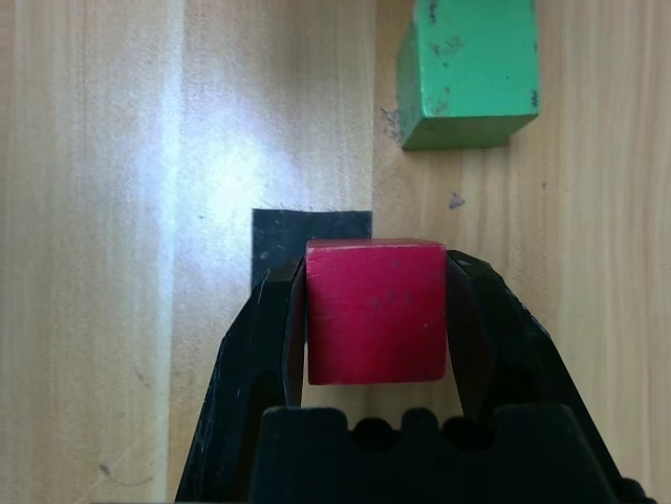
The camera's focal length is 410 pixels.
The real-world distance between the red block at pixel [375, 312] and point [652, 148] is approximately 14.6 centimeters.
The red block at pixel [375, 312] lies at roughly 11.4 centimeters from the camera.
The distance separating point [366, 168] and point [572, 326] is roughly 10.4 centimeters.
